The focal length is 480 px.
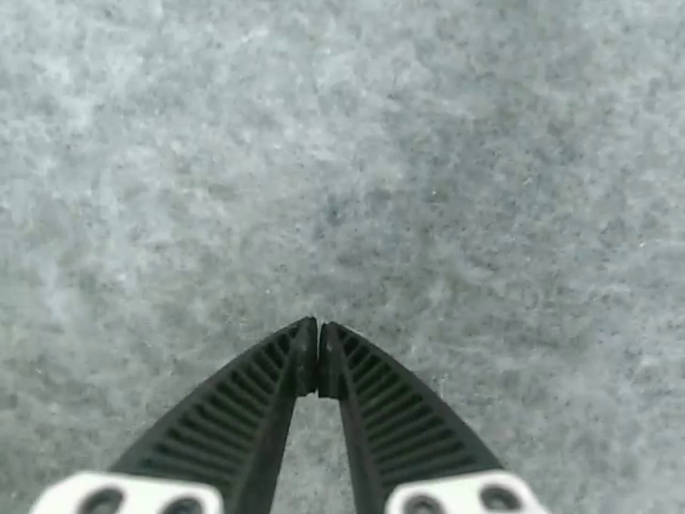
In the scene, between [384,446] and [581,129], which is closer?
[384,446]

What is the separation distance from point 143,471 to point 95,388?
7.3 cm

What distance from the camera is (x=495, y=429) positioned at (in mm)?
145

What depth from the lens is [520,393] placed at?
144 millimetres

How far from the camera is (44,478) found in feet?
0.467

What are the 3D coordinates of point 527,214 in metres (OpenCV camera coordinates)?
(0.055, -0.011, 0.140)

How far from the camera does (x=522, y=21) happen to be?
0.447 feet

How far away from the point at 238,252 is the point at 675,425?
141 millimetres

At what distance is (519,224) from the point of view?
0.461ft

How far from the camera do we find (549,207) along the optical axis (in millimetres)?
140

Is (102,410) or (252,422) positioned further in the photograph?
(102,410)

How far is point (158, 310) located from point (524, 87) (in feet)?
0.399

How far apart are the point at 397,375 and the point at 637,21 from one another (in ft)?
0.397

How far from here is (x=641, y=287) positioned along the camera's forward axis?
143 millimetres

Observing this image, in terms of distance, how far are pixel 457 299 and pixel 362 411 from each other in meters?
0.057

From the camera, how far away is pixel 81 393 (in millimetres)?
141

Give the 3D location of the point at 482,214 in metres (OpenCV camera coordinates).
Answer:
(0.042, -0.011, 0.140)

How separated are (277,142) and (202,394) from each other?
0.072m

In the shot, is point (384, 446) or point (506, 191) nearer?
point (384, 446)

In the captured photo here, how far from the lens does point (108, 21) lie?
13.3cm

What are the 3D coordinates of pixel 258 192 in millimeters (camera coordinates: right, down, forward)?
(-22, -17, 138)
